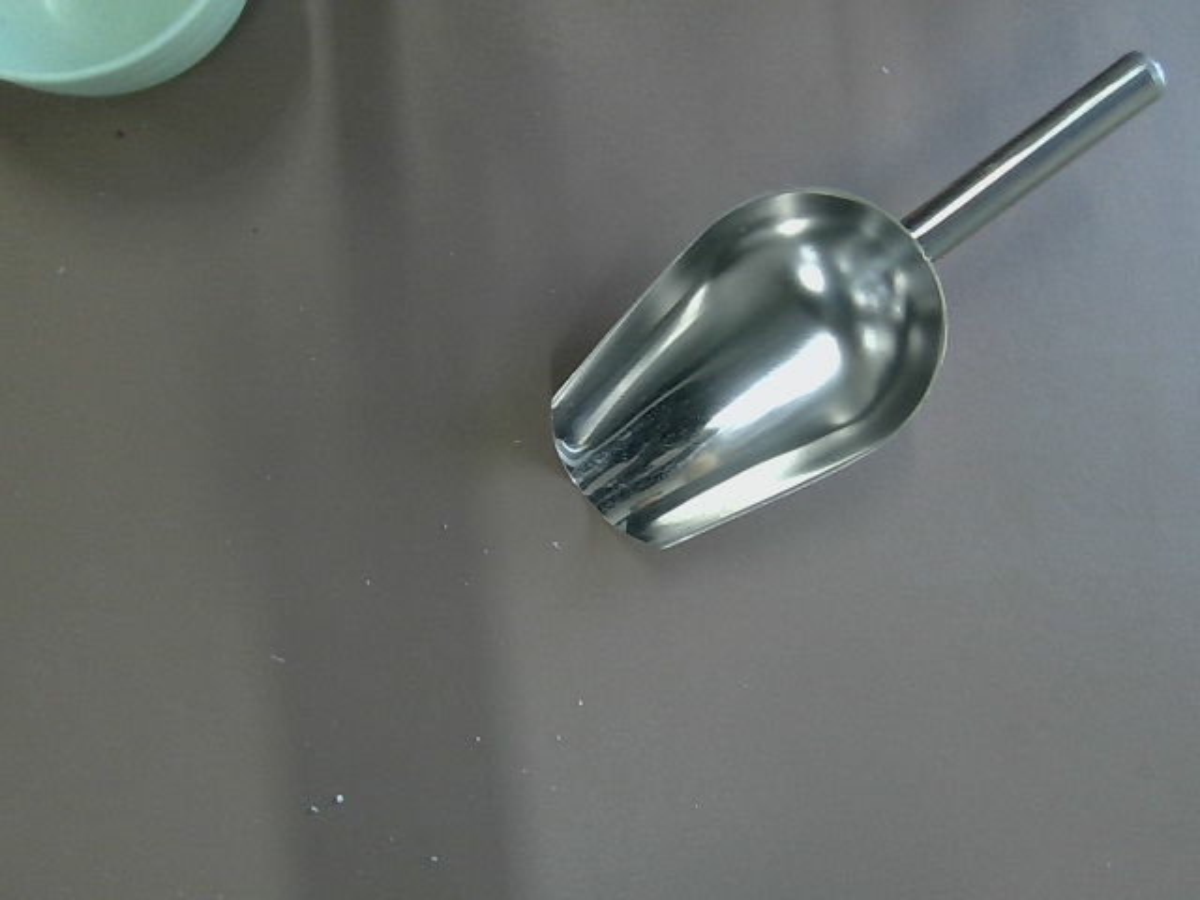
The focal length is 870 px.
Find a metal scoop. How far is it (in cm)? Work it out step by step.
Pixel: (750, 383)
Opposite edges: (791, 192), (941, 359)
Size in the image = √((941 - 791)² + (359 - 192)²) = 224 px
Real size ≈ 7.7 cm
Distance = focal length · real size / size in the image = 870 · 7.7 / 224 = 29.9 cm
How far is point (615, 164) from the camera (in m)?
0.338
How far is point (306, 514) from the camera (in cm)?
34.1
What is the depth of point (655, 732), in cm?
34.1
